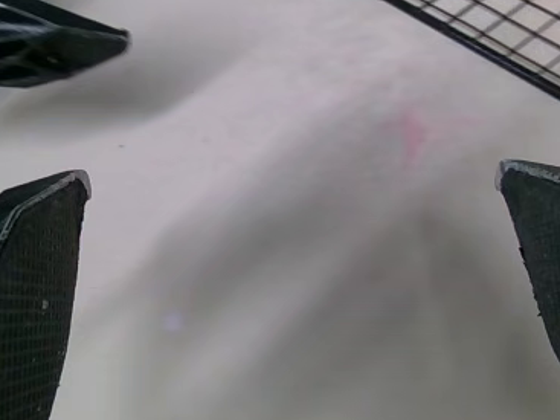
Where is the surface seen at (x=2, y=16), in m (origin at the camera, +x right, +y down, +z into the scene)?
(-0.061, -0.042, 0.125)

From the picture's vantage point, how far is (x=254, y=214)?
184mm

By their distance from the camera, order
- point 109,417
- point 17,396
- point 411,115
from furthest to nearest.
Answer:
point 411,115 → point 109,417 → point 17,396

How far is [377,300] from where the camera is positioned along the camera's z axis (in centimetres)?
16.3

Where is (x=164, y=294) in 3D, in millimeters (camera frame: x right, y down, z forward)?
(-33, 24, 171)

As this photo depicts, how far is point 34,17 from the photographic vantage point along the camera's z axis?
0.416 feet

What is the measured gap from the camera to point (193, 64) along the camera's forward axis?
0.732 ft

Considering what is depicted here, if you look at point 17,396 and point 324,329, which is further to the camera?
point 324,329

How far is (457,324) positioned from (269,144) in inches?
3.19

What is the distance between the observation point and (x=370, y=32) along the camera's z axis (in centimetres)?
22.2

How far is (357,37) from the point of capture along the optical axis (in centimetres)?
22.2

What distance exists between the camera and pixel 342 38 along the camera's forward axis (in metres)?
0.222

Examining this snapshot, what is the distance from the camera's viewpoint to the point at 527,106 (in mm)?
194

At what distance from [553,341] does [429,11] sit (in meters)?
0.162

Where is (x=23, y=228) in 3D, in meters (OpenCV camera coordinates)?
(-0.033, 0.002, 0.075)

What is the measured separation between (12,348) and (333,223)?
11.9 cm

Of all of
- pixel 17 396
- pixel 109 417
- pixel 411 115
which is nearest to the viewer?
pixel 17 396

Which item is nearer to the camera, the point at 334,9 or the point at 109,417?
the point at 109,417

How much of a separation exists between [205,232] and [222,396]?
0.050 meters

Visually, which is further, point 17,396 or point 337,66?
point 337,66

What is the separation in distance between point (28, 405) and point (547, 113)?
0.564ft

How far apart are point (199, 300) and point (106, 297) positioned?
28 millimetres

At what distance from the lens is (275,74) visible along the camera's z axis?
216 millimetres
